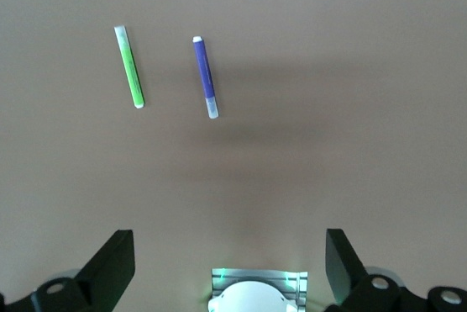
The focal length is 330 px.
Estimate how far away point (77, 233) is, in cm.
65.2
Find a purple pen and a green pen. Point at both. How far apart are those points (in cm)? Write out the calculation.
Purple pen: pixel (199, 42), depth ≈ 50.2 cm
Green pen: pixel (120, 30), depth ≈ 50.2 cm
Offset across the image ≈ 12.4 cm
Depth offset = 50.2 − 50.2 = 0.0 cm
Straight-line distance = √(offset across the image² + depth offset²) = √(12.4² + 0.0²) = 12.4 cm
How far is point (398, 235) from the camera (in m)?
0.604
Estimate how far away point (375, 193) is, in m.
0.576
